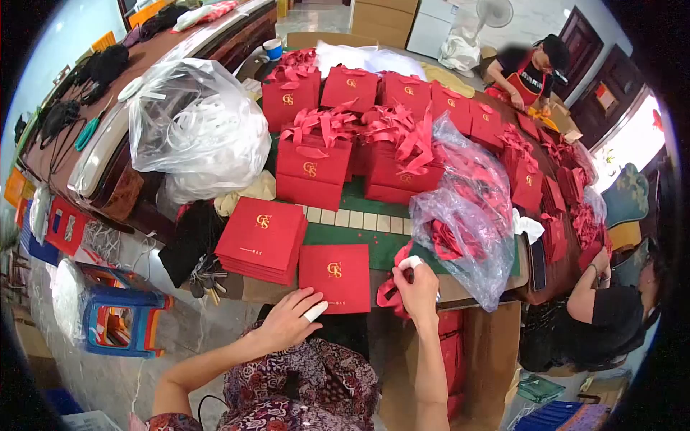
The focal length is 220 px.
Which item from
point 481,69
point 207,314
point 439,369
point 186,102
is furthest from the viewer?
point 481,69

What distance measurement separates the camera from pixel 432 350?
318 mm

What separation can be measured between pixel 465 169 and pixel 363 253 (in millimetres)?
318

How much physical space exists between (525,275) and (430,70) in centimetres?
90.2

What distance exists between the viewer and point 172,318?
2.383 feet

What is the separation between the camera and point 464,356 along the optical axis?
624 mm

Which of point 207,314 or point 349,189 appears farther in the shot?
point 207,314

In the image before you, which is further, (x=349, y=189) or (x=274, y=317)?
(x=349, y=189)

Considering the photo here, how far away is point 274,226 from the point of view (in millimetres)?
410

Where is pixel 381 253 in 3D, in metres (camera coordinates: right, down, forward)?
(0.096, 0.084, 0.451)

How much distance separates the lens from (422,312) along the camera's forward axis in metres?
0.334

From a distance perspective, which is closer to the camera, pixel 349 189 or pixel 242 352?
pixel 242 352

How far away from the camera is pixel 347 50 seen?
2.081 feet

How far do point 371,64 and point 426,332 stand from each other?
30.87 inches

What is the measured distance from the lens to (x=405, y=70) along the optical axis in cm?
64.0

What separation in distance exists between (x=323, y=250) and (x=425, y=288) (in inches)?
8.33

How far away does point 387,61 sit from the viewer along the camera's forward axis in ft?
2.089

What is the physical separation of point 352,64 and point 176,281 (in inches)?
32.53

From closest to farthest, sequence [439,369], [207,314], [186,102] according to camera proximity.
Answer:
[439,369] < [186,102] < [207,314]

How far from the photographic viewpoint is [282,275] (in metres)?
0.373

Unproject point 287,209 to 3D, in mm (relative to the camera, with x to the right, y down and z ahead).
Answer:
(-96, -9, 437)

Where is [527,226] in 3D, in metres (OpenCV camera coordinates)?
(0.578, 0.039, 0.480)

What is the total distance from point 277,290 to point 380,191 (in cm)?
32.7
